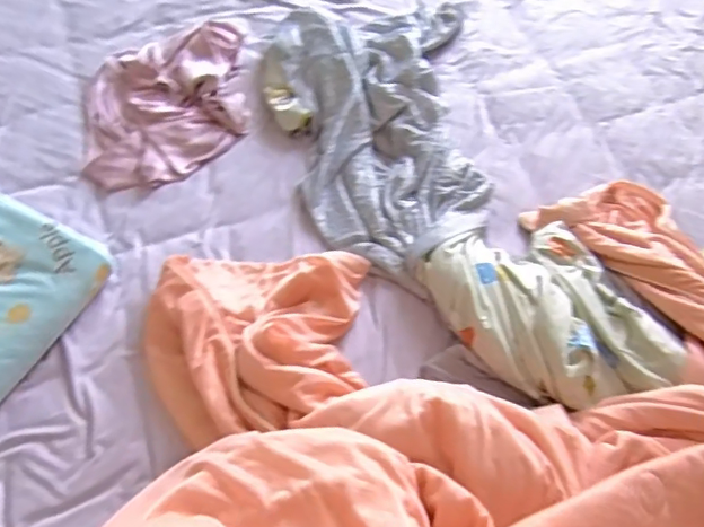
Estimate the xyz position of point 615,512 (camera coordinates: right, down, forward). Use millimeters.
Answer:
(270, 255, 655)

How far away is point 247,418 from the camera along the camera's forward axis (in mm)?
776

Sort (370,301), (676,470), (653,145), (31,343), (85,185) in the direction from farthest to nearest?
(653,145), (85,185), (370,301), (31,343), (676,470)

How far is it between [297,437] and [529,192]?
60.2 cm

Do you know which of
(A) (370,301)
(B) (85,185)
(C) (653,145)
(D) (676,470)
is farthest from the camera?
(C) (653,145)

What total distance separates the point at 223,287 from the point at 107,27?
708 millimetres

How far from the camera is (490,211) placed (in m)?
1.026

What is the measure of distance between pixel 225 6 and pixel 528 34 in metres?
0.638

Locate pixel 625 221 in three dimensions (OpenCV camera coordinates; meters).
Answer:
(0.449, -0.069, 1.044)

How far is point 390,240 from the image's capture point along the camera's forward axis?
99.4cm

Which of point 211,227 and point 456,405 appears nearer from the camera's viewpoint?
point 456,405

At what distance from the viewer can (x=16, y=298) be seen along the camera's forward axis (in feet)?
2.772

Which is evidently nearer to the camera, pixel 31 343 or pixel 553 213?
pixel 31 343

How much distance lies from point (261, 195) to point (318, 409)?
420 millimetres

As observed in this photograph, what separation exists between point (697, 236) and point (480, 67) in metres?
0.505

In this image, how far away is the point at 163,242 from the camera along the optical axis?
99.7cm

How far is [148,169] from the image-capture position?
1054 mm

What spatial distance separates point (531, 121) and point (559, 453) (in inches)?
26.07

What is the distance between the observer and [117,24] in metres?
1.297

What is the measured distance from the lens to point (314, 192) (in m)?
1.038

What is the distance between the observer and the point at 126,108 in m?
1.135

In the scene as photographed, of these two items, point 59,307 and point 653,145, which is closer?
point 59,307

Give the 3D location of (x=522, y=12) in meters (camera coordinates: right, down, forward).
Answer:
(0.364, -0.533, 1.349)
